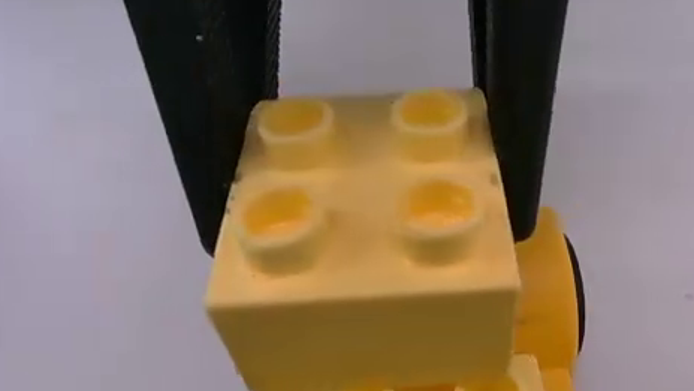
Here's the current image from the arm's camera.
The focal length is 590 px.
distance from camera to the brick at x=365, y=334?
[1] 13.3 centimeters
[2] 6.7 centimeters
[2]
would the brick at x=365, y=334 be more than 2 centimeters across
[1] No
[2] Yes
[2]
